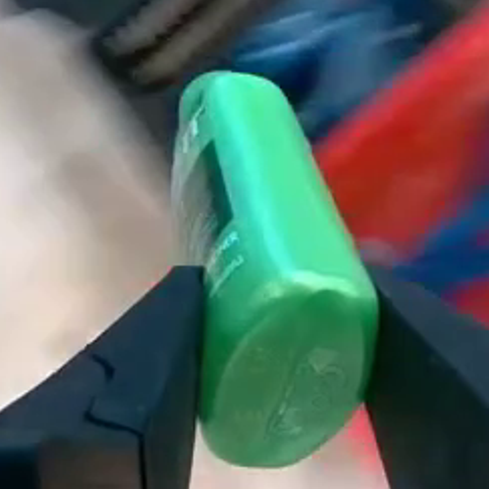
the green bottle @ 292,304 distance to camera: 8cm.
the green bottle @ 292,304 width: 2cm.
